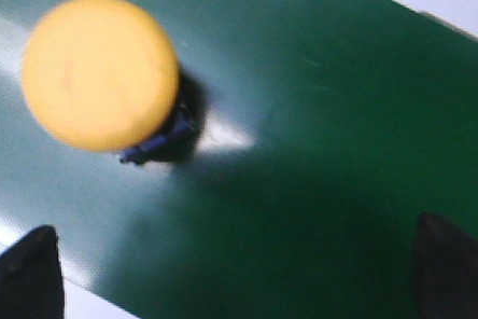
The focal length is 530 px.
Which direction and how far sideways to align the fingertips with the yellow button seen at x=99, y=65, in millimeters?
34 left

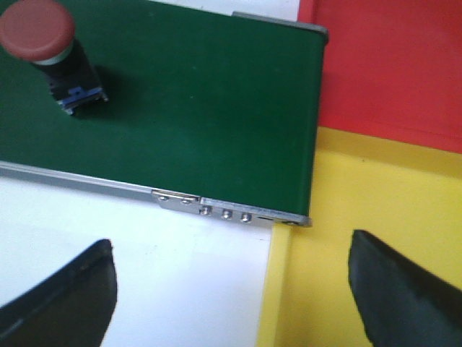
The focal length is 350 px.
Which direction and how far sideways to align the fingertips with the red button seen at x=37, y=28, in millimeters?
103 left

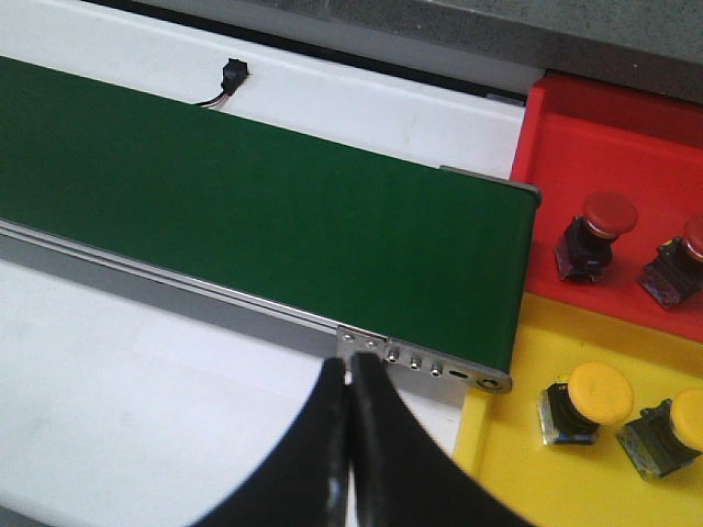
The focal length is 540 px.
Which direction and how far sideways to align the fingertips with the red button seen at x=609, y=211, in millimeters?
178 right

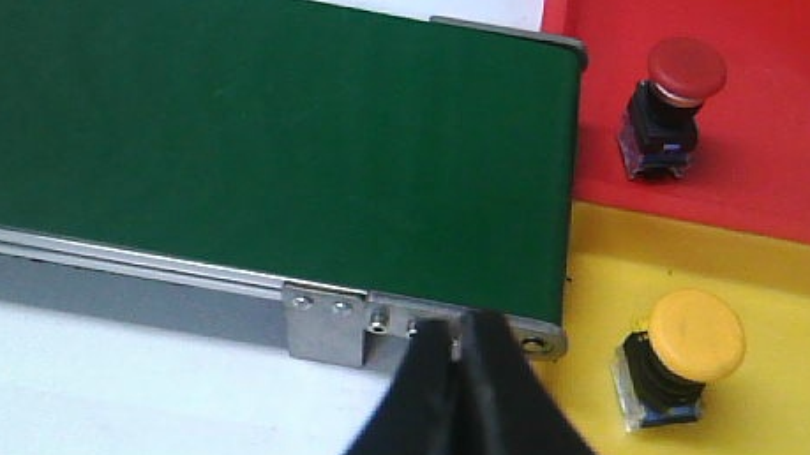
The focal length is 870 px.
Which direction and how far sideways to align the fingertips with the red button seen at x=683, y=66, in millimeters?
102 right

